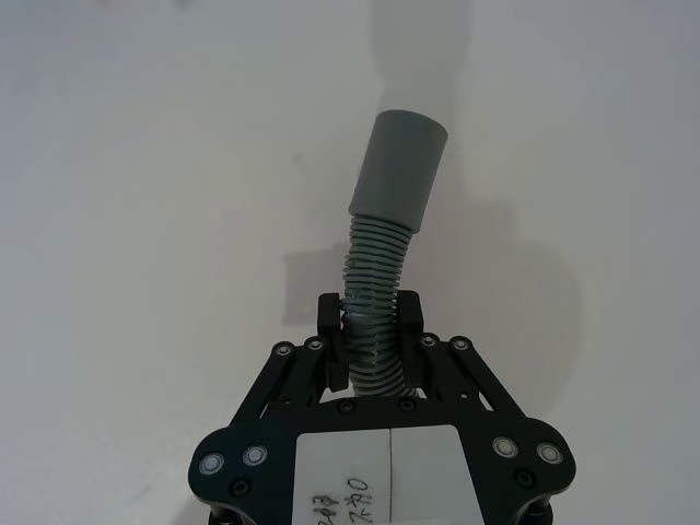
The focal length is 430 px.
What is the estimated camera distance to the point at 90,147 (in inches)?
6.51

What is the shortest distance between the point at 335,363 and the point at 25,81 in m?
0.16

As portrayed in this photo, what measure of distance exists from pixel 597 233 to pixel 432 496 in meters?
0.12

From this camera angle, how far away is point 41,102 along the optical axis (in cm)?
16.5

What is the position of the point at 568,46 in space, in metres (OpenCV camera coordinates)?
(0.079, -0.079, 0.155)

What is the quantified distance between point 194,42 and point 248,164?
0.165ft

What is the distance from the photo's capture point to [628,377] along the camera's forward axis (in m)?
0.16

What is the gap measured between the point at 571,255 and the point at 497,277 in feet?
0.10

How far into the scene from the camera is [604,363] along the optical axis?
16.3cm

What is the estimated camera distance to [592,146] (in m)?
0.16

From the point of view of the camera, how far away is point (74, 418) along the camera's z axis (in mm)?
174

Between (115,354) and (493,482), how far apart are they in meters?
0.15

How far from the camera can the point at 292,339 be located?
16.7 centimetres

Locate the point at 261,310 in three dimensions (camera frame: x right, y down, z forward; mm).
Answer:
(-35, 19, 167)

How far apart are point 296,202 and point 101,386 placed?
0.357 feet

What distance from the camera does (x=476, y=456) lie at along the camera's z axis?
10.1 cm

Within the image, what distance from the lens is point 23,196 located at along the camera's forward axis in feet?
0.55

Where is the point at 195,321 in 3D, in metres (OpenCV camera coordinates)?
(-0.062, 0.023, 0.169)
